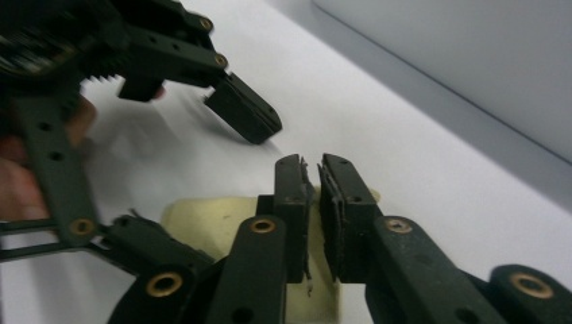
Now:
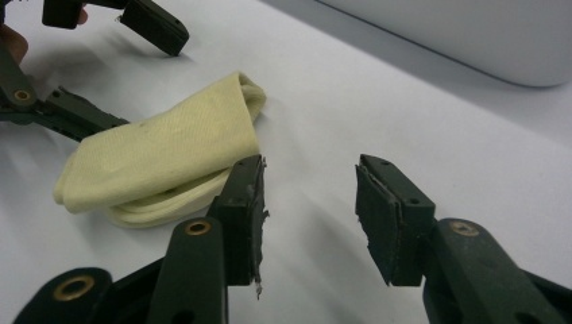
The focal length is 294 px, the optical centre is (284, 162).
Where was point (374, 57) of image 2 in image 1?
[470, 146]
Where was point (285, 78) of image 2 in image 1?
[364, 160]
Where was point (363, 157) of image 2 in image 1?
on the gripper
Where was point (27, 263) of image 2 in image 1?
out of view
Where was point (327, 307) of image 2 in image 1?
out of view
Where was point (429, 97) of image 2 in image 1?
[543, 216]
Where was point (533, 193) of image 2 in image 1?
out of view
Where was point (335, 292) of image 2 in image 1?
out of view
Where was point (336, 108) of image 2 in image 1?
[426, 213]
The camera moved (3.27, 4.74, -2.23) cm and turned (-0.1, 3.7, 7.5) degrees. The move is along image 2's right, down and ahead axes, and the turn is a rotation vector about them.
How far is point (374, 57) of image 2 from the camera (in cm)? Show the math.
Match in image 1: (470, 146)
Lens distortion: small
Corrected for the turn = (470, 146) rotated by (0.1, -3.7, -7.5) degrees = (441, 124)
Disparity in x = 441 − 374 = 67 px
Pixels from centre = 441 − 284 = 157 px
Depth = (focal length × move right − pixels from centre × move ahead) ÷ disparity = (294 × 3.27 − 157 × (-2.23)) ÷ 67 = (961.38 − (-350.11)) ÷ 67 = 1311.49 ÷ 67 = 19.6 cm
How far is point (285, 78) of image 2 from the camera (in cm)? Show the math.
Match in image 1: (364, 160)
Lens distortion: small
Corrected for the turn = (364, 160) rotated by (0.1, -3.7, -7.5) degrees = (343, 150)
Disparity in y = 150 − 78 = 72 px
Pixels from centre = 150 − 162 = -12 px
Depth = (focal length × move down − pixels from centre × move ahead) ÷ disparity = (294 × 4.74 − (-12) × (-2.23)) ÷ 72 = (1393.56 − 26.76) ÷ 72 = 1366.8 ÷ 72 = 19.0 cm
